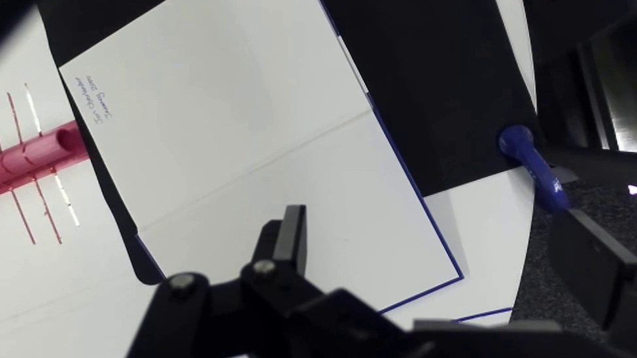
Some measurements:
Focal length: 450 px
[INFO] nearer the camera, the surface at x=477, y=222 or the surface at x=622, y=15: surface at x=477, y=222
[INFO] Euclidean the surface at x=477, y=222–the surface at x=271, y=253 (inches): 12.8
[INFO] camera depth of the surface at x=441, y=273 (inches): 16.3
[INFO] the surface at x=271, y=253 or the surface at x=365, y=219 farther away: surface at x=365, y=219
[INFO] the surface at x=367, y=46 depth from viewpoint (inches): 16.2
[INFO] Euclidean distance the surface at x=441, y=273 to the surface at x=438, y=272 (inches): 0.1
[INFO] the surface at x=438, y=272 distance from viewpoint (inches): 16.3
